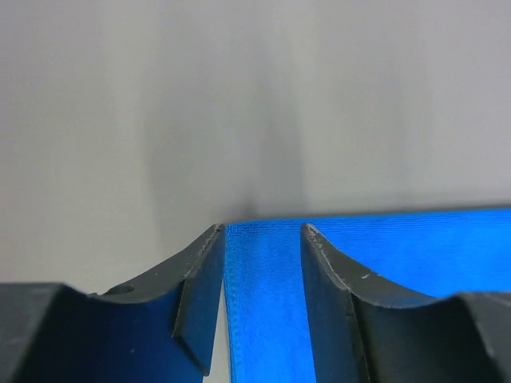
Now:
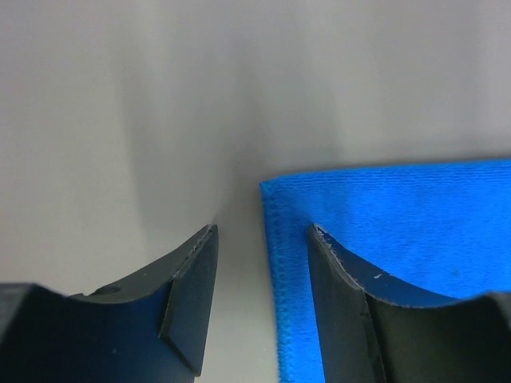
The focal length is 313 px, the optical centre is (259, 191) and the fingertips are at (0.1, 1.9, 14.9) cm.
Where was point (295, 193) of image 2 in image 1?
[245, 237]
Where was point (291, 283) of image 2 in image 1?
[241, 311]
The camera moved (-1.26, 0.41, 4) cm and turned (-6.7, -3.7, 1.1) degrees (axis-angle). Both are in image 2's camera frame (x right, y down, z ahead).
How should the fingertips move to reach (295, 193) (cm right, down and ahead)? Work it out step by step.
In image 1: (245, 237)
Lens distortion: small
Without the rotation = (245, 237) rotated by (6.7, 3.7, -1.1) degrees = (266, 200)
Parallax in x = 266 - 295 = -29 px
Pixels from centre = 266 - 259 = 7 px
Depth = (focal length * move right - pixels from centre * move ahead) / parallax = (313 * (-1.26) - 7 * 4) / (-29) = (-394.38 - 28) / (-29) = -422.38 / (-29) = 14.6 cm
Right of the camera = (x - centre x) * depth / focal length = (295 - 259) * 14.6 / 313 = 1.7 cm
Down from the camera = (y - centre y) * depth / focal length = (193 - 191) * 14.6 / 313 = 0.1 cm
Offset = (right, down, depth) - fingertips = (1.7, 0.1, 14.6) - (0.1, 1.9, 14.9) = (1.6, -1.8, -0.3) cm
Between the fingers? maybe
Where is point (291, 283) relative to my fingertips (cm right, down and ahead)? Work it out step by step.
In image 1: (241, 311)
Lens distortion: small
Without the rotation = (241, 311) rotated by (6.7, 3.7, -1.1) degrees = (263, 271)
Parallax in x = 263 - 291 = -28 px
Pixels from centre = 263 - 259 = 4 px
Depth = (focal length * move right - pixels from centre * move ahead) / parallax = (313 * (-1.26) - 4 * 4) / (-28) = (-394.38 - 16) / (-28) = -410.38 / (-28) = 14.7 cm
Right of the camera = (x - centre x) * depth / focal length = (291 - 259) * 14.7 / 313 = 1.5 cm
Down from the camera = (y - centre y) * depth / focal length = (283 - 191) * 14.7 / 313 = 4.3 cm
Offset = (right, down, depth) - fingertips = (1.5, 4.3, 14.7) - (0.1, 1.9, 14.9) = (1.4, 2.4, -0.2) cm
Between the fingers? maybe
